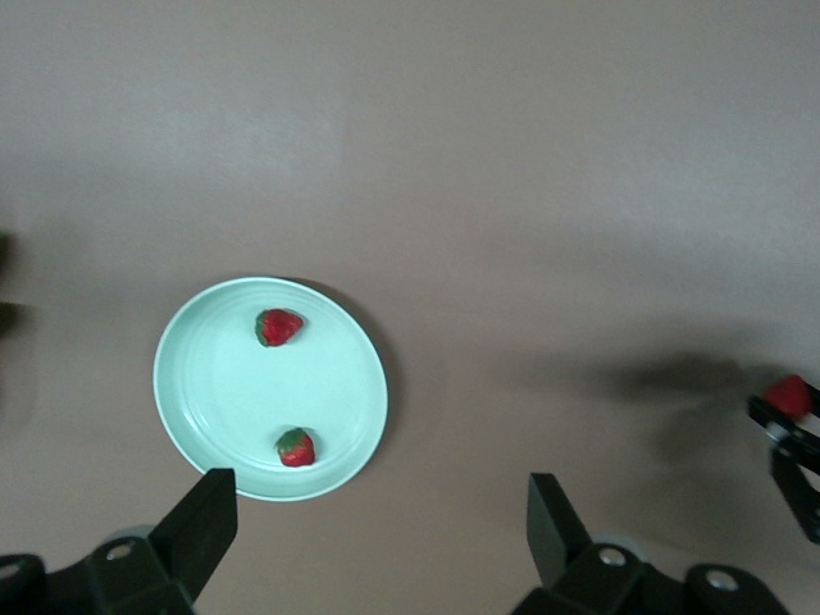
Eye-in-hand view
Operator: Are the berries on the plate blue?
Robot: No, the berries on the plate are red strawberries with green tops.
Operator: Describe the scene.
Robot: A round plate holding two strawberries sits on a plain greyish-brown surface. Black gripper fingers reach in from the bottom edge. At the right edge, another black gripper-like device holds a red object that looks like a strawberry.
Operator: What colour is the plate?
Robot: The plate is a pale mint or turquoise colour.
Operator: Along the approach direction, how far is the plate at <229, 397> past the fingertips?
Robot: 27.3cm
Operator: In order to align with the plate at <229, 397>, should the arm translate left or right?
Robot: left
